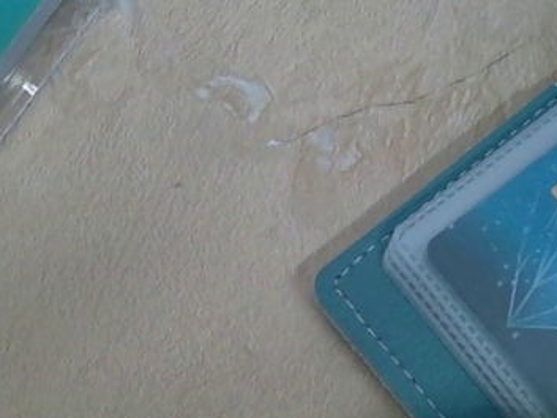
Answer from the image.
In camera coordinates, the surface at (172, 336) has a depth of 11.4 cm.
In camera coordinates, the surface at (530, 180) has a depth of 10.9 cm.
In camera coordinates, the surface at (193, 0) has a depth of 13.4 cm.
In camera coordinates, the surface at (332, 300) has a depth of 10.9 cm.
In camera coordinates, the surface at (281, 306) has a depth of 11.4 cm.
In camera coordinates, the surface at (530, 297) has a depth of 10.3 cm.
The photo places the surface at (212, 291) at a depth of 11.6 cm.
Measured point to point, the surface at (332, 300) and the surface at (530, 180) are 4.0 cm apart.
